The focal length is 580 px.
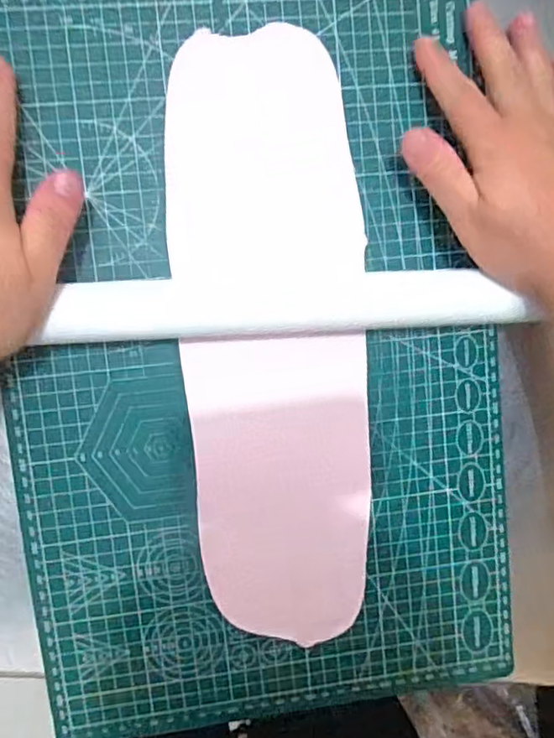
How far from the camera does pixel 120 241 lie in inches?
12.93

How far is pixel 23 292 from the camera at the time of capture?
0.27 metres

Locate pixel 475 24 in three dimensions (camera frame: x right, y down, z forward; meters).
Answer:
(0.112, -0.194, 0.325)

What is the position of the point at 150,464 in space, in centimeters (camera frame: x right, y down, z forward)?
(-7.5, 5.7, 34.3)

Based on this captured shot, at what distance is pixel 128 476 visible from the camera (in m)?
0.34

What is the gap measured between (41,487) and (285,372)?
6.27 inches

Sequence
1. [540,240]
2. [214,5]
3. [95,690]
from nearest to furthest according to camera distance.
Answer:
1. [540,240]
2. [214,5]
3. [95,690]

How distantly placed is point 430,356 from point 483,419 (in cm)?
5.5

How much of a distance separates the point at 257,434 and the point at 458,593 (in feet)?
0.56

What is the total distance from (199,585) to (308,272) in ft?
0.67

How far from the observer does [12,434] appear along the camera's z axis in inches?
13.05

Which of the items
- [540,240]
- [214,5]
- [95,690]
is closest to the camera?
[540,240]

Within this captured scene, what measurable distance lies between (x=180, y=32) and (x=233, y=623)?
0.35m

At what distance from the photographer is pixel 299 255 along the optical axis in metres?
0.35

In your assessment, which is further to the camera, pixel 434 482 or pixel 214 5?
pixel 434 482

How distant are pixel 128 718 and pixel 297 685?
108mm

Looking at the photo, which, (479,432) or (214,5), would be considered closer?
(214,5)

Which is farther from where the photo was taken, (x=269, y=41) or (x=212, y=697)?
(x=212, y=697)

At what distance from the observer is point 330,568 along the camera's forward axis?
0.37 metres

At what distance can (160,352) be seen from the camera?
0.34 meters

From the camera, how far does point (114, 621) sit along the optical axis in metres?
0.35

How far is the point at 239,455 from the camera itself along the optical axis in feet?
1.16

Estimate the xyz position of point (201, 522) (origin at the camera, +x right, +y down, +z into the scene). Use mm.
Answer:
(-45, 93, 348)
